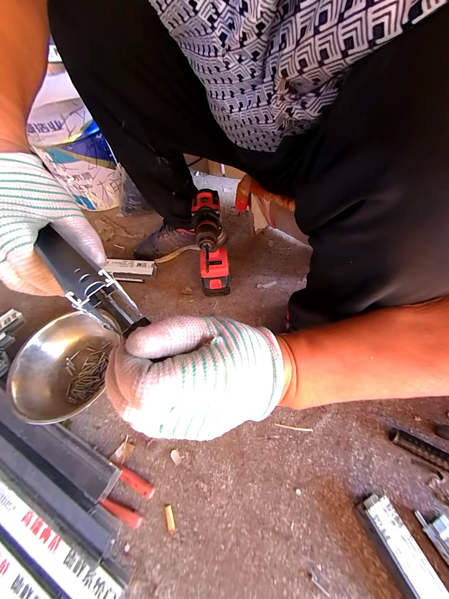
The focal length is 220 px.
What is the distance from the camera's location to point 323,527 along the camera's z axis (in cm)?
35.7

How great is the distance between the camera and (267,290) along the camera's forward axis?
1.988ft

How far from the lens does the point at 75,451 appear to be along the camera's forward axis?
39.3cm

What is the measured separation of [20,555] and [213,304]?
0.54m

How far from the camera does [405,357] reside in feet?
0.55

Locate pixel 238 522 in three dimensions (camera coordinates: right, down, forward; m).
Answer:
(0.023, 0.368, 0.367)

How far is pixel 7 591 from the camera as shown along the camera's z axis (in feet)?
1.05

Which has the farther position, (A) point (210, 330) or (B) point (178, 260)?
(B) point (178, 260)

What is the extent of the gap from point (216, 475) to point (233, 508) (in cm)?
5.4

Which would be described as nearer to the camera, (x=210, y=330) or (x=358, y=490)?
(x=210, y=330)

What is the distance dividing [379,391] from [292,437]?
0.31 m

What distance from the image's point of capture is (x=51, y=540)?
351 millimetres

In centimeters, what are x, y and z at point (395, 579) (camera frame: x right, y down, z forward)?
(24.3, 39.8, 31.5)

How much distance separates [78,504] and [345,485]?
0.44 metres

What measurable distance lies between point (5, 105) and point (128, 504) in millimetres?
570

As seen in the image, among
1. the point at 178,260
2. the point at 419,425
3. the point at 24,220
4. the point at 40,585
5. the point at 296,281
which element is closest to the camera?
the point at 24,220

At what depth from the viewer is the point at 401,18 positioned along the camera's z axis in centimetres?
8.9

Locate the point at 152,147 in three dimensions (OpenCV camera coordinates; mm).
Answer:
(-143, -302, 441)

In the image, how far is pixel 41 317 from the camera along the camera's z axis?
2.012 feet

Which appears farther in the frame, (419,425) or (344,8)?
(419,425)

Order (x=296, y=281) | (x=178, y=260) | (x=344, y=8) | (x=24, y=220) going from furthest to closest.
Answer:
(x=178, y=260) → (x=296, y=281) → (x=24, y=220) → (x=344, y=8)

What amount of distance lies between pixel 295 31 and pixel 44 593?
2.216 feet

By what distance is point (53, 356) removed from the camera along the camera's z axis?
52.2 cm
